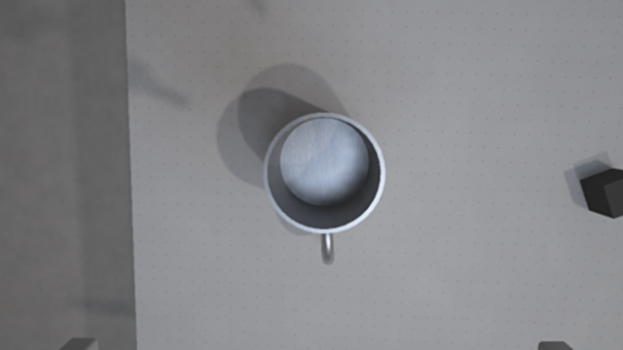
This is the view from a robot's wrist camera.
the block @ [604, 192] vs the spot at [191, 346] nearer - the block @ [604, 192]
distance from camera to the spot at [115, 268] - 1129 mm
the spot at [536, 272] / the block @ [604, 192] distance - 95 mm
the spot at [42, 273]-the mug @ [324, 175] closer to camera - the mug @ [324, 175]
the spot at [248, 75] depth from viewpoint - 347 mm
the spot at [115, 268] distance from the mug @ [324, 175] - 1018 mm
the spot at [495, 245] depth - 360 mm
